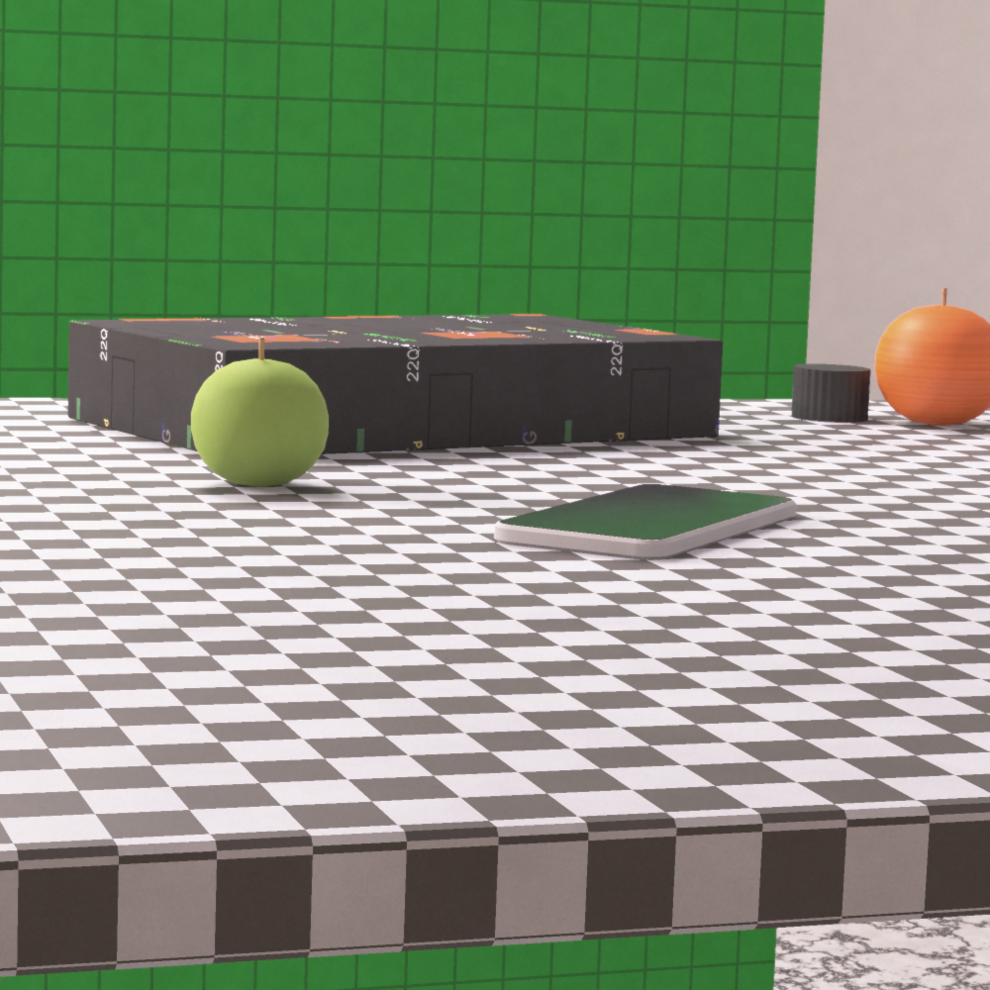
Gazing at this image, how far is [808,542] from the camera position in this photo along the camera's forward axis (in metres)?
1.16

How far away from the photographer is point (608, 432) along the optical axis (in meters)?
1.48

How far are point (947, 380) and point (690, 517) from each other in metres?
0.47

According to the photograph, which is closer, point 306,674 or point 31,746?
point 31,746

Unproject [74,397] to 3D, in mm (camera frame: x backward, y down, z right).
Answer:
(-1487, -52, -224)

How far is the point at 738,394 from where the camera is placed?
6.942 feet

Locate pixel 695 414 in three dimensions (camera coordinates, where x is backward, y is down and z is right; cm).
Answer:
(-150.8, -4.4, 10.8)

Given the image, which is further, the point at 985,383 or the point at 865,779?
the point at 985,383

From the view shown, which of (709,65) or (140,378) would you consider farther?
(709,65)

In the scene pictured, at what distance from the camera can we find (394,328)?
1.51m

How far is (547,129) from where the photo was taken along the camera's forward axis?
2039 mm

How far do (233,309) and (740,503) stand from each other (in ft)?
2.77

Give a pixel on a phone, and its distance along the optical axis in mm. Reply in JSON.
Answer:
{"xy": [645, 521], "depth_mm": 1141}

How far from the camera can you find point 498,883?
2.234 ft

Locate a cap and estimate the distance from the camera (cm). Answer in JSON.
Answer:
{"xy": [831, 393], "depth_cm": 161.0}

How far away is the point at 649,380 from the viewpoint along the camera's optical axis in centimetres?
148.8

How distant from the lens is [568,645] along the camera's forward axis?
913 mm

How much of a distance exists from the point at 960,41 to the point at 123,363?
4.39 meters

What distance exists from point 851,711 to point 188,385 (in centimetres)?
61.7
